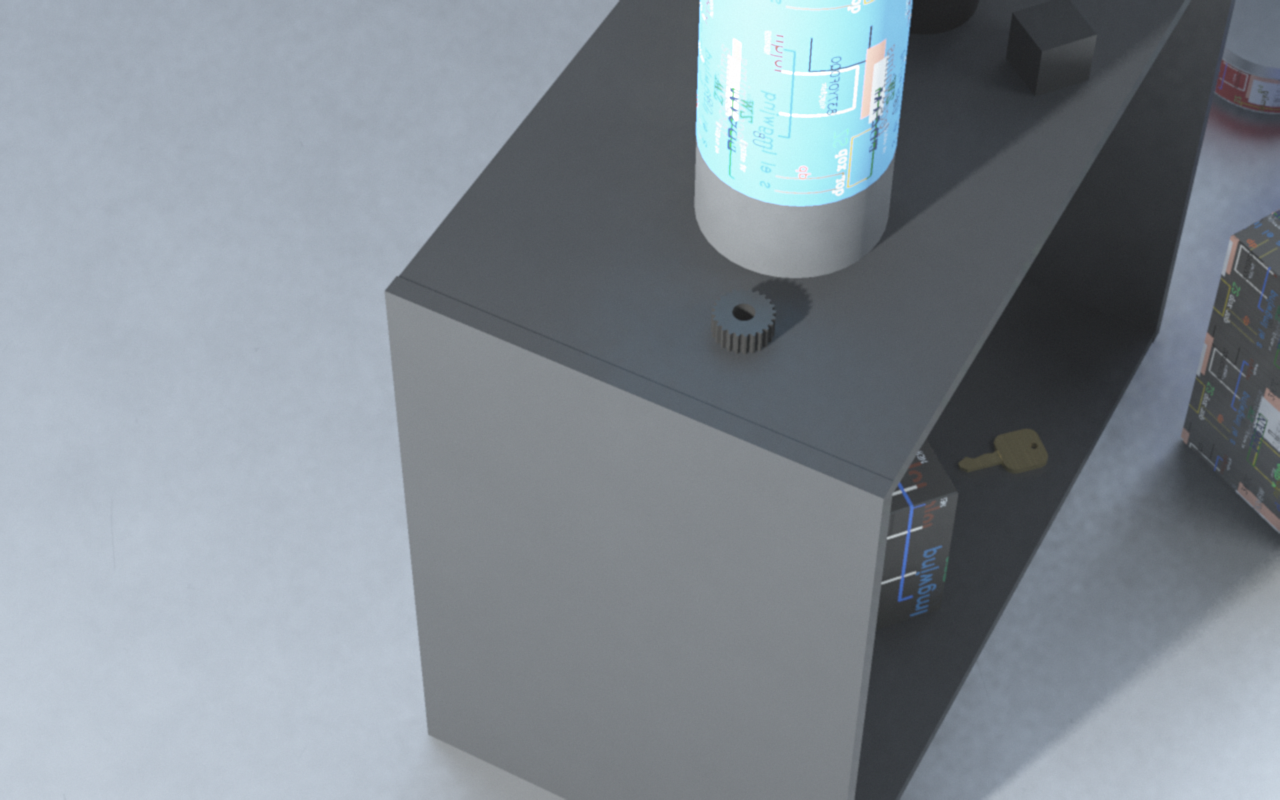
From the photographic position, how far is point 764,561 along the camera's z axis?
1051 mm

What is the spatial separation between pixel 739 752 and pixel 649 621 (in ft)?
0.260

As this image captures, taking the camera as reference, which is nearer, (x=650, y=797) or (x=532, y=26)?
(x=650, y=797)

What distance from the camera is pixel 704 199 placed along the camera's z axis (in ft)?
3.460

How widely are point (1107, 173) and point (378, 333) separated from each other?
385mm

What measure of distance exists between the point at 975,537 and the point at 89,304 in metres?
0.482

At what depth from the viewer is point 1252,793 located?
4.167ft

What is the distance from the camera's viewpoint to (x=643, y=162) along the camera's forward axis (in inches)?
43.07

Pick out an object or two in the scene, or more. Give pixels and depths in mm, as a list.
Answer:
- key (1011,453): 1382 mm

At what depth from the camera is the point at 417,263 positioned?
1.059 metres

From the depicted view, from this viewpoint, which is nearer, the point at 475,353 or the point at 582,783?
the point at 475,353

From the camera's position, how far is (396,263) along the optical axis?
58.18 inches

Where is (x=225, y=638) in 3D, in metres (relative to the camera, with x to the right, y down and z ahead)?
(-0.199, 0.114, 1.322)

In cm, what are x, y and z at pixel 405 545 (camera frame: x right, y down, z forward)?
(-11.6, 7.2, 135.8)

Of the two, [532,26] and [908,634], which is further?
[532,26]

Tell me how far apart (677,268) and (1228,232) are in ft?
1.756

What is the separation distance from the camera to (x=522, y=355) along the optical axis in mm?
1034

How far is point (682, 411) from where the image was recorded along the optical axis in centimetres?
101.2
